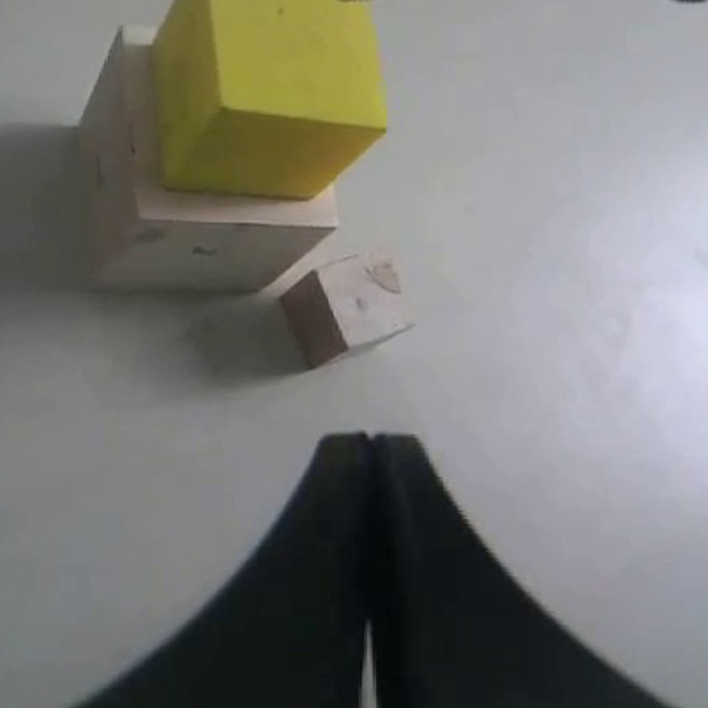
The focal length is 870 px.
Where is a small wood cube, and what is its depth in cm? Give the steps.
Location: (346, 306)
Endpoints: (291, 327), (400, 285)
Size in the image = sqrt((400 - 291)^2 + (327 - 285)^2) = 117 px
True size ≈ 5.5 cm
Depth = focal length * true size / size in the image = 870 * 5.5 / 117 = 40.9 cm
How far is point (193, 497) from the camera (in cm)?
36.1
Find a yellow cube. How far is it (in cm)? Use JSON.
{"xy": [263, 60], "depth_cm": 27.9}
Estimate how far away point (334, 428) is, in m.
0.402
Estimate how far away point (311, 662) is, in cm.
6.6
